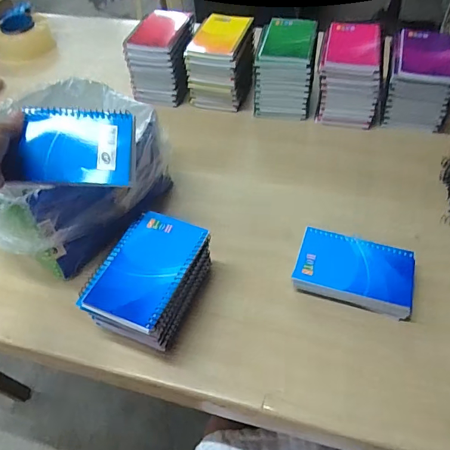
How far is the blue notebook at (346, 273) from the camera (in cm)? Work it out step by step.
Edge pixels: (297, 254), (413, 288)
True span ≈ 14.3 cm
Span in the image = sqrt((413 - 297)^2 + (288 - 254)^2) = 121 px
Focal length ≈ 390 px
Distance = focal length * true span / span in the image = 390 * 14.3 / 121 = 46.1 cm
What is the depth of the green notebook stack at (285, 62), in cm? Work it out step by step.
Edge pixels: (288, 18), (278, 116)
True span ≈ 17.6 cm
Span in the image = sqrt((288 - 278)^2 + (116 - 18)^2) = 99 px
Distance = focal length * true span / span in the image = 390 * 17.6 / 99 = 69.3 cm
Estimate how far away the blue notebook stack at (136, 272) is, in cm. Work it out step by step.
Edge pixels: (177, 219), (119, 334)
True span ≈ 14.6 cm
Span in the image = sqrt((177 - 119)^2 + (334 - 219)^2) = 129 px
Distance = focal length * true span / span in the image = 390 * 14.6 / 129 = 44.1 cm
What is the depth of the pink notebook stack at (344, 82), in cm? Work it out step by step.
Edge pixels: (354, 22), (347, 126)
True span ≈ 17.6 cm
Span in the image = sqrt((354 - 347)^2 + (126 - 22)^2) = 104 px
Distance = focal length * true span / span in the image = 390 * 17.6 / 104 = 66.0 cm
